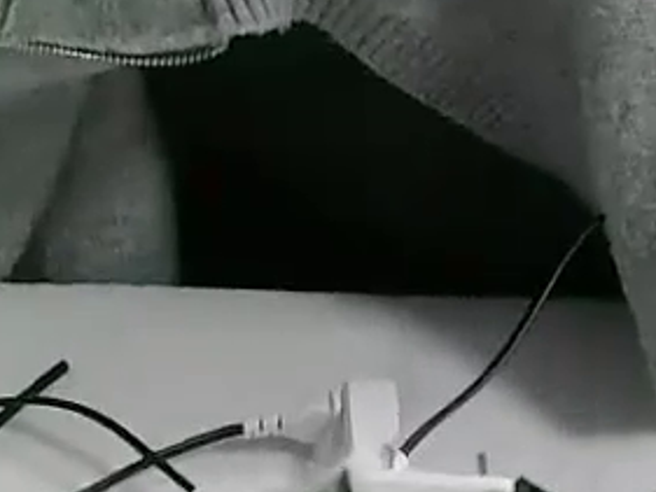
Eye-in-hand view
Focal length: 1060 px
> How far off is point column 29, row 68 from whoever took this picture in cm? Just the number.
42.1
> Which one is closer to the lens, point column 608, row 127 or point column 456, row 332, in this image?
point column 608, row 127
> Find the distance between point column 456, row 332 and point column 50, row 465. Give it in cm. Just the number.
16.1
